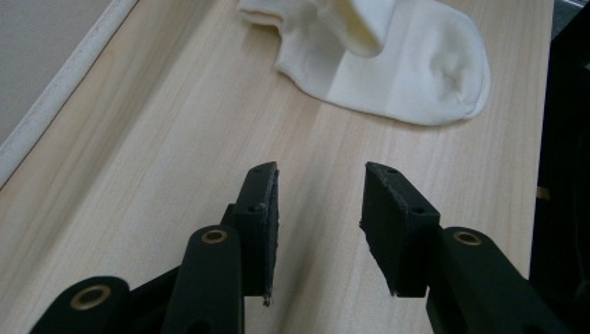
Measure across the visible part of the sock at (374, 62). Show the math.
Real span: about 12.5 cm
Opposite edges: (276, 62), (486, 62)
Apparent span = 486 - 276 = 210 px
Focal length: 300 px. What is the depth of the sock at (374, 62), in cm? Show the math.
Distance = focal length * real span / apparent span = 300 * 12.5 / 210 = 17.9 cm
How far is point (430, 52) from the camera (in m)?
0.178
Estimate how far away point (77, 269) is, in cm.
12.9
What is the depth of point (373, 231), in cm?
9.5
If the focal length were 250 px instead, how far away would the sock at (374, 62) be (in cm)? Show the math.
Distance = focal length * real span / apparent span = 250 * 12.5 / 210 = 14.9 cm
